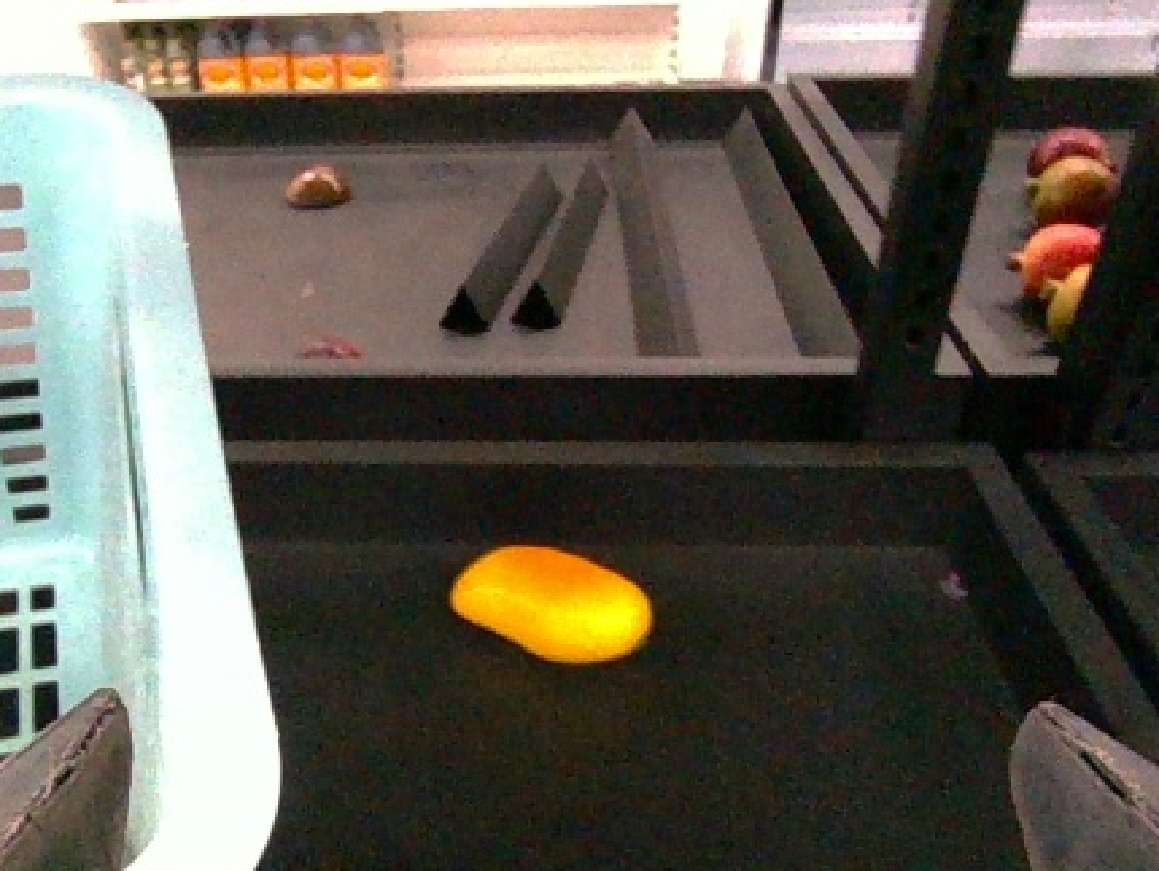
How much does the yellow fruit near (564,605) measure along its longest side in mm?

110

